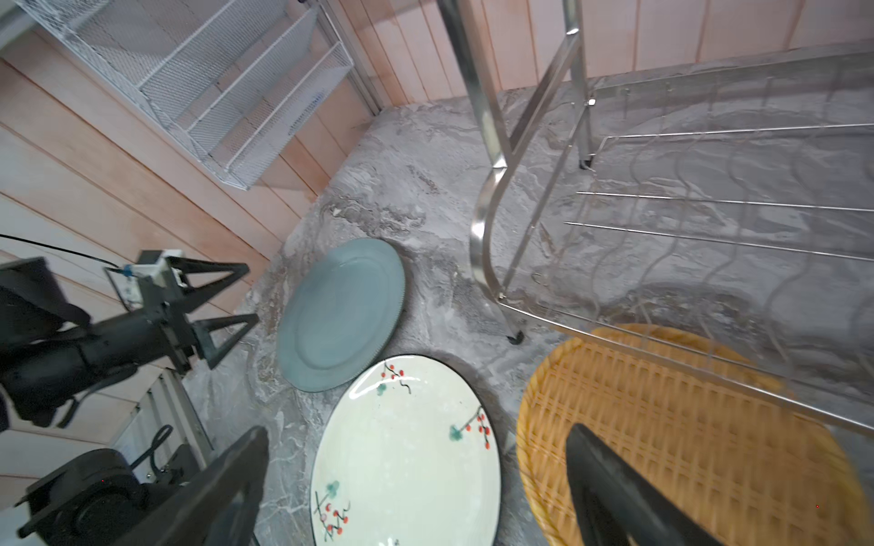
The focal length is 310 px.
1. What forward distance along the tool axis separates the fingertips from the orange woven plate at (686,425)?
0.079 m.
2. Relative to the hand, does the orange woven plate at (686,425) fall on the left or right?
Right.
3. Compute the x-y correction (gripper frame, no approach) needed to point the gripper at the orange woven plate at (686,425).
Right: 0.189 m / down: 0.098 m.
